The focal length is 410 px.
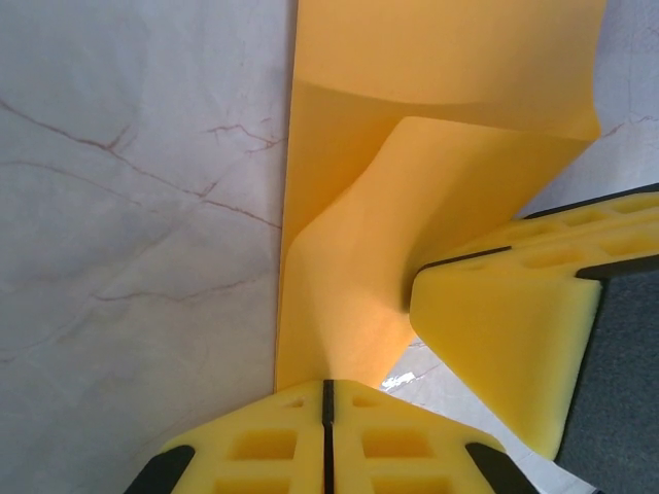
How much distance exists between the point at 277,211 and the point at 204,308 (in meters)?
0.021

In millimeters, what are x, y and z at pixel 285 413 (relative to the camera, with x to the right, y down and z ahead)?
(-7, 30, 73)

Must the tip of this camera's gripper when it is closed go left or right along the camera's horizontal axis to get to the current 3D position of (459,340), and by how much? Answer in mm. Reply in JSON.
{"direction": "right", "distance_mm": 28}

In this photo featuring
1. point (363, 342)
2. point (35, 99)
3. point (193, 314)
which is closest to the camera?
point (35, 99)

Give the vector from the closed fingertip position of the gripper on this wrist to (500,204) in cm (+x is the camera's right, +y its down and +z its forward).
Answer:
(4.7, -4.7, 1.5)

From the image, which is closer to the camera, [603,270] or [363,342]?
[603,270]

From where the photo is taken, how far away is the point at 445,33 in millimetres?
82

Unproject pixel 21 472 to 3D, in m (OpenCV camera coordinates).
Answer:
(-0.046, 0.034, 0.061)

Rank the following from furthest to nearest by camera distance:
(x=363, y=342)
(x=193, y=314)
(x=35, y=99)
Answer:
(x=363, y=342), (x=193, y=314), (x=35, y=99)

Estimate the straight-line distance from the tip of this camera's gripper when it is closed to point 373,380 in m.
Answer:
0.014

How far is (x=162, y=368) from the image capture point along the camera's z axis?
6.9cm

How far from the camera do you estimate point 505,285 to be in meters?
0.074

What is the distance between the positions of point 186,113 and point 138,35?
1.1 cm

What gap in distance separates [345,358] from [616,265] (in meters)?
0.056

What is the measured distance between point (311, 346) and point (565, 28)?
4.03 inches

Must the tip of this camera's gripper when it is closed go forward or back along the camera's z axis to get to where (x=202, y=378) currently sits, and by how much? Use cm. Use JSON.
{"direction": "back", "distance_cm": 1.9}

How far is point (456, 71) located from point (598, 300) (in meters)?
0.054

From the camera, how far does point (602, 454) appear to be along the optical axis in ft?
0.221

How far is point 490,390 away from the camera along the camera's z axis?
0.257ft

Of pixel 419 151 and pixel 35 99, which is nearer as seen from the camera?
pixel 35 99

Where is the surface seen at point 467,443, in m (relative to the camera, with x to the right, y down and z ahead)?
(0.022, 0.030, 0.062)

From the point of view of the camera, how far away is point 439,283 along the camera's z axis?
8.7cm

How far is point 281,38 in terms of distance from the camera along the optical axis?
0.063m

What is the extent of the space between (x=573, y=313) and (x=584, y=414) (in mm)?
18

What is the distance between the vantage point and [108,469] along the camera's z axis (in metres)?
0.069

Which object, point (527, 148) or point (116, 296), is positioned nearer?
point (116, 296)

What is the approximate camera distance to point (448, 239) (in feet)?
0.327
